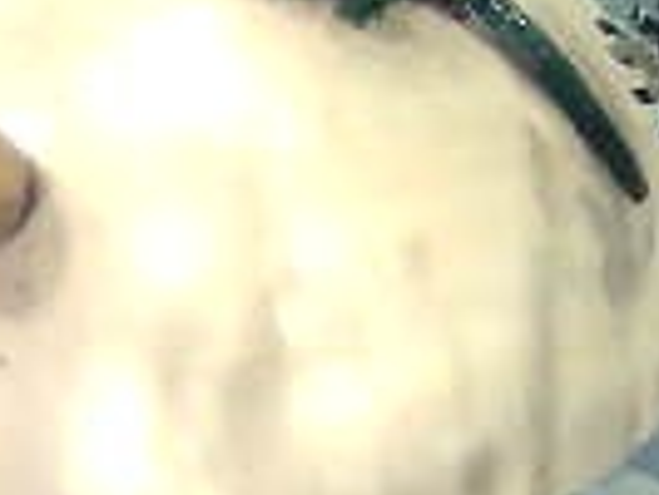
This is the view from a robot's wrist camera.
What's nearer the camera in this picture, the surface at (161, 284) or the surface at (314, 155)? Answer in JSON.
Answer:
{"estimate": "surface at (161, 284)"}
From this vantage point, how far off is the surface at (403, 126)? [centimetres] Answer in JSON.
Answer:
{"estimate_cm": 32.8}
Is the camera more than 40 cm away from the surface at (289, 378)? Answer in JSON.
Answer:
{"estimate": false}
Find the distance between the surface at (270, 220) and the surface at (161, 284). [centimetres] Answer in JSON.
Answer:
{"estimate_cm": 9.2}
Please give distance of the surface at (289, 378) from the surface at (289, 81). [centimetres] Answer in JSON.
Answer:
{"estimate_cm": 23.1}
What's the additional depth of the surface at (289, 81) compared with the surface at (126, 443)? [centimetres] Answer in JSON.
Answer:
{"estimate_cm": 9.3}
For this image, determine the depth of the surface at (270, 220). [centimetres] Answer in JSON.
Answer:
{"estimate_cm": 27.9}
